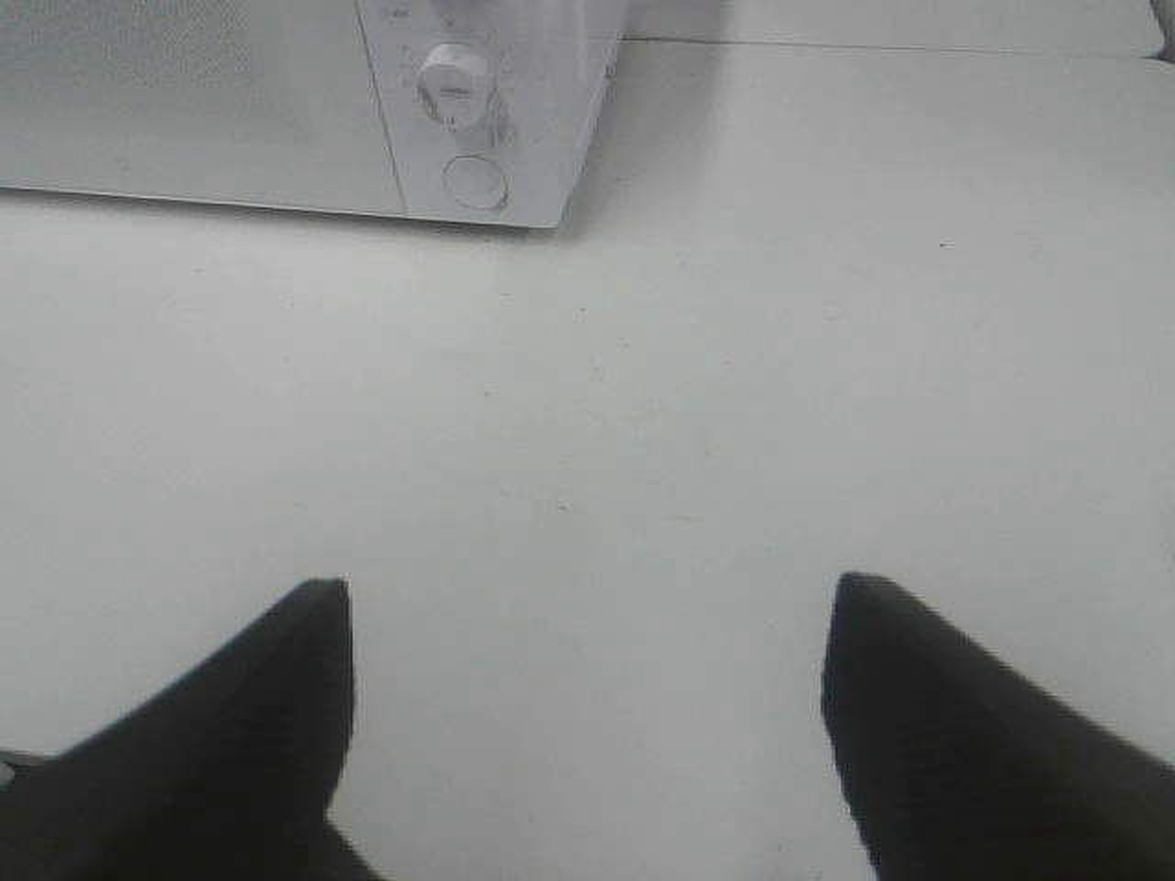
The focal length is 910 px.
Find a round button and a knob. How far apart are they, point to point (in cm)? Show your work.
Round button: at (474, 180), depth ≈ 51.4 cm
Knob: at (456, 83), depth ≈ 45.1 cm
Gap across the image ≈ 3.2 cm
Depth gap = 51.4 − 45.1 = 6.3 cm
Distance = √(gap across the image² + depth gap²) = √(3.2² + 6.3²) = 7.1 cm
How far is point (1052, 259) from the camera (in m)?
0.52
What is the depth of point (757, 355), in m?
0.48
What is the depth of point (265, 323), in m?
0.52
